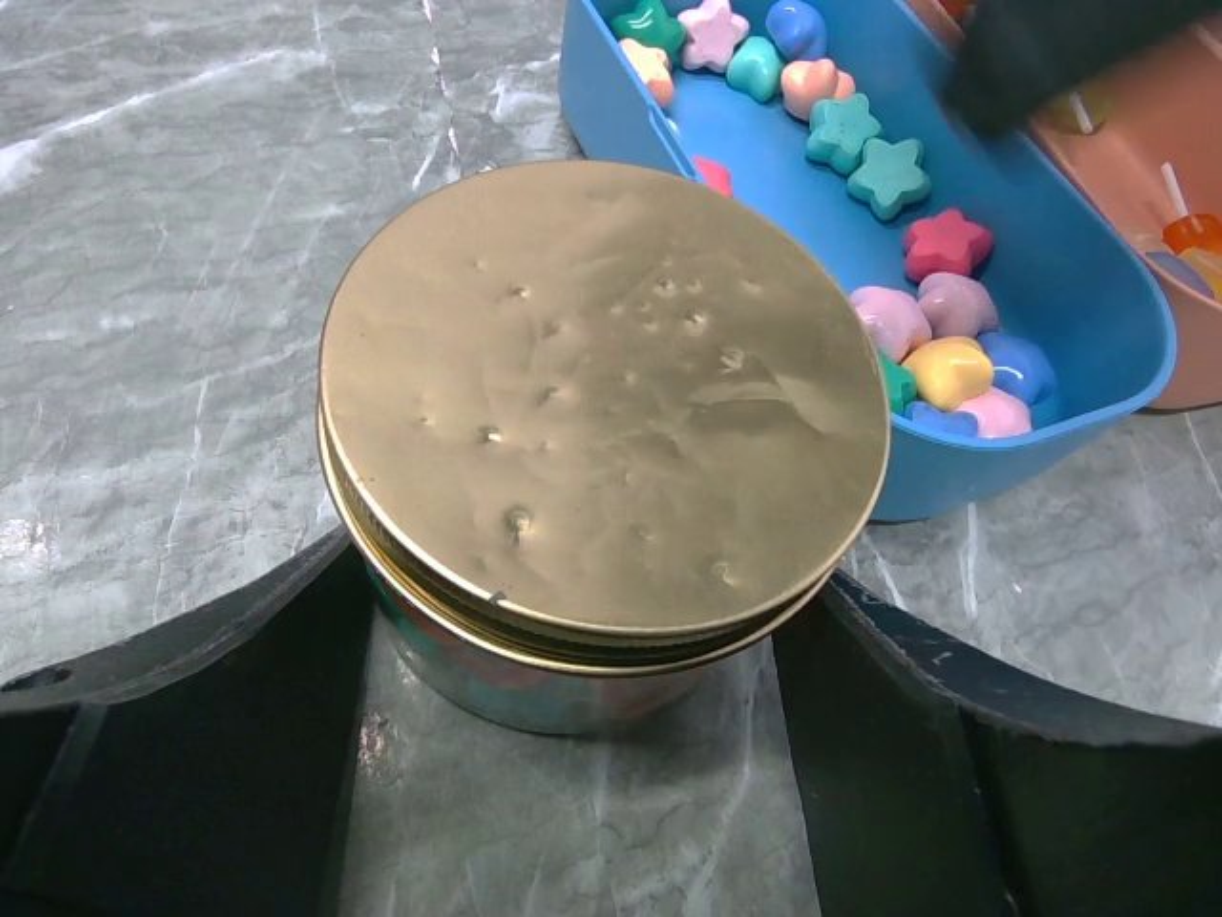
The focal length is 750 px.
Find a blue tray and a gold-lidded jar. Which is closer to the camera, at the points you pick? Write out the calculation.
Blue tray: at (1072, 287), depth ≈ 19.3 cm
Gold-lidded jar: at (604, 421), depth ≈ 10.0 cm
Compare the depths: 10.0 < 19.3
Closer to the camera: gold-lidded jar
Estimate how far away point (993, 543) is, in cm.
18.3
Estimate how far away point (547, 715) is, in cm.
12.7
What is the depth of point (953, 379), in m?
0.179
